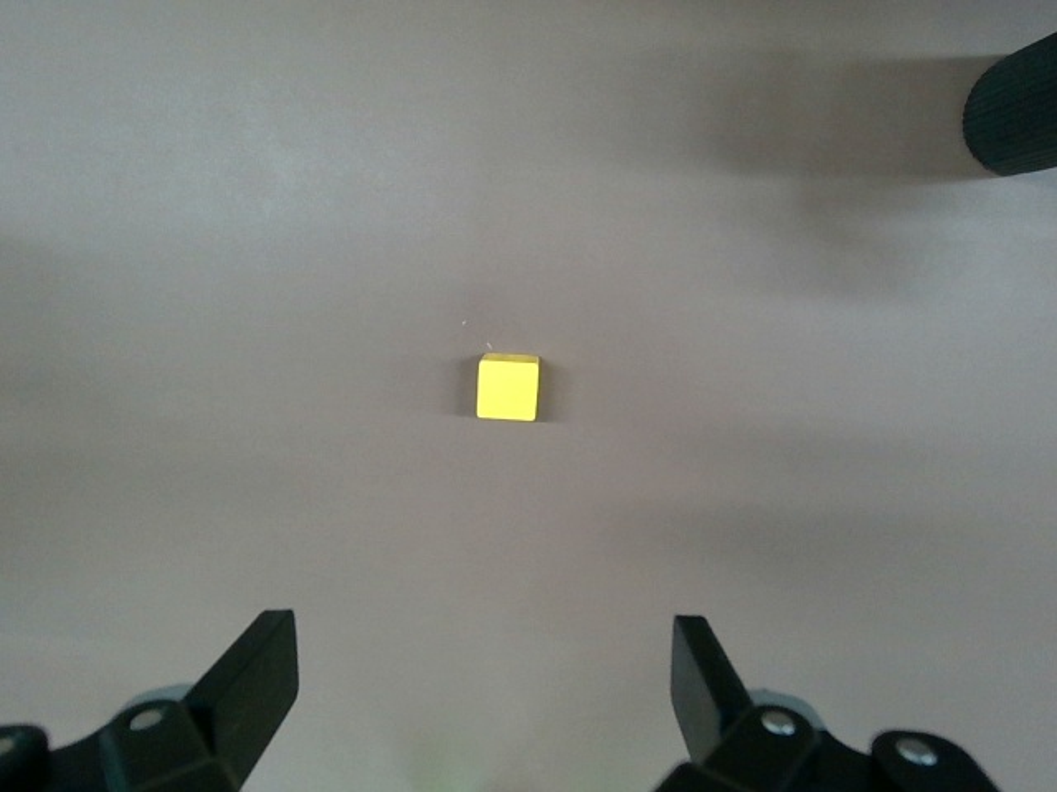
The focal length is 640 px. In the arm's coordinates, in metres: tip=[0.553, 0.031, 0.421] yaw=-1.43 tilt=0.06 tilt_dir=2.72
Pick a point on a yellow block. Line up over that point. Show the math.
Yellow block: pixel (507, 378)
Where the gripper would land: (530, 394)
Error right in the image ≈ -0.017 m
Error up in the image ≈ 0.014 m
Image right, in the arm's axes = (cos(yaw), sin(yaw)) = (cos(-1.43), sin(-1.43)) = (0.140, -0.990)
Image up, in the arm's axes = (-sin(yaw), cos(yaw)) = (0.990, 0.140)
Move = error right · image right + error up · image up = -0.017 · (0.140, -0.990) + 0.014 · (0.990, 0.140) = (0.011, 0.019) m
Goal = tip + move = (0.553, 0.031) + (0.011, 0.019) = (0.564, 0.050) m
Distance to move = √(0.011² + 0.019²) = 0.022 m
Lined up to begin with (within 0.02 m)? 0.022 ≥ 0.02, so no
